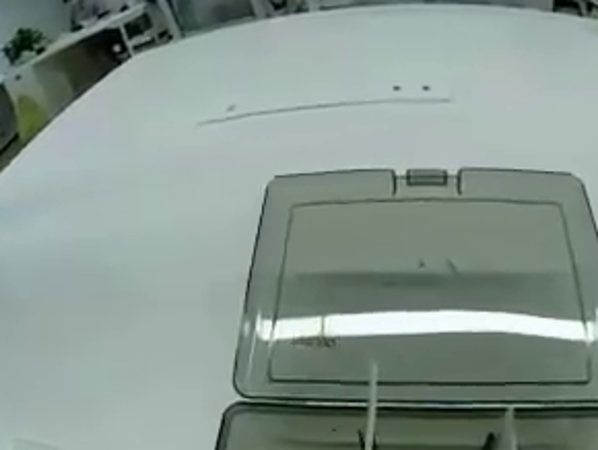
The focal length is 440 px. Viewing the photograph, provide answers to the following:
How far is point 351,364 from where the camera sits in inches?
6.69

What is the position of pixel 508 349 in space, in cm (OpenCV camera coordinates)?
(8.5, 4.7, 15.6)

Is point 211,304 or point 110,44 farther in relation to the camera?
point 110,44

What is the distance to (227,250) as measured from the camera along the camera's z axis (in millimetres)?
312

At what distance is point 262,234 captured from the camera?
0.709ft

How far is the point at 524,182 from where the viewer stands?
19.7cm

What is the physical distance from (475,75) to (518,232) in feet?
1.285

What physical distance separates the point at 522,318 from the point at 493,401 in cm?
4.0

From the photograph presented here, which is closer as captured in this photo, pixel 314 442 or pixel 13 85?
pixel 314 442

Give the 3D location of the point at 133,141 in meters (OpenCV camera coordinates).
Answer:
(-0.219, -0.121, 0.547)

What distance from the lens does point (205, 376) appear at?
0.230 metres

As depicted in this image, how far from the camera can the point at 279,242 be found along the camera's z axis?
0.211m

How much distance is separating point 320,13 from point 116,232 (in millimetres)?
795

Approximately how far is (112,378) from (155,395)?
39 mm

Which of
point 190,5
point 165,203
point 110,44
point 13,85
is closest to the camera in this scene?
point 165,203

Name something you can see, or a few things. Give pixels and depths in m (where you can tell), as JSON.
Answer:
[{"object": "white table", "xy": [60, 230], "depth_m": 0.415}, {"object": "thin clear divider", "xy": [366, 446]}]

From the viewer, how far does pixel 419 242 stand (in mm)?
195

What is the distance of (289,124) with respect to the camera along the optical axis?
0.460m
